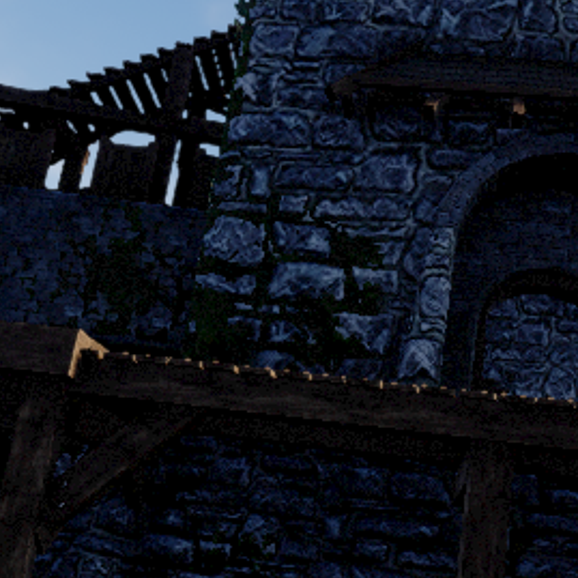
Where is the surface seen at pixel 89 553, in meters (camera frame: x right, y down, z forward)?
(-2.26, 3.00, 7.58)

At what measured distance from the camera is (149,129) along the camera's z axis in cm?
1507

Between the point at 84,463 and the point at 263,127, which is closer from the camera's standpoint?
the point at 84,463

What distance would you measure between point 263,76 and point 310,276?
10.5 feet

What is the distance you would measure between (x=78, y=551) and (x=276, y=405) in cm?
344

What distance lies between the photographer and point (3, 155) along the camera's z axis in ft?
47.6

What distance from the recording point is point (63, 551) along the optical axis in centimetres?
764

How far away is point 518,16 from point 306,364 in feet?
19.4

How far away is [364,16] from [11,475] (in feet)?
27.0

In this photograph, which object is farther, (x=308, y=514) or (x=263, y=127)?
(x=263, y=127)

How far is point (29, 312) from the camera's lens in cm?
1216

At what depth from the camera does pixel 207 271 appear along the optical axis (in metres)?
9.85

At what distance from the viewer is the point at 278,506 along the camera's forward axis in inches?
312

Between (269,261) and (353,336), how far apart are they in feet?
5.23

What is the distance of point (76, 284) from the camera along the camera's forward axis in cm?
1229

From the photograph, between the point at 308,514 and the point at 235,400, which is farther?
the point at 308,514

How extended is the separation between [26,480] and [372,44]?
7.83m

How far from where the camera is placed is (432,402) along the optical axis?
5666 millimetres

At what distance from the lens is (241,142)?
1050 centimetres

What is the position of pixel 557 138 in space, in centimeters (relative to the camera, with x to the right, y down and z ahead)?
(366, -197, 958)

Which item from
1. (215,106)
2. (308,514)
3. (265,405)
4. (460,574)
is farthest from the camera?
(215,106)

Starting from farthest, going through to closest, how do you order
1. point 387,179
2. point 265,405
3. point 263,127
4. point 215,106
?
1. point 215,106
2. point 263,127
3. point 387,179
4. point 265,405

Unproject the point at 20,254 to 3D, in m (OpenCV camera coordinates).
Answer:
(-4.52, -0.46, 12.59)
